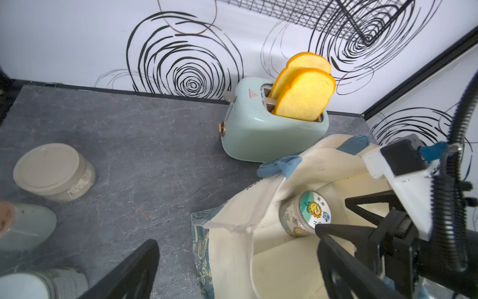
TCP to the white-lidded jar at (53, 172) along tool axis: 16cm
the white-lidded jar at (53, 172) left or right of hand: Left
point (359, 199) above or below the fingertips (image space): Above
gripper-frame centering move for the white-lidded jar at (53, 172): Left 29cm; down 6cm
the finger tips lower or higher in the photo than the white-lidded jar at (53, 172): Lower
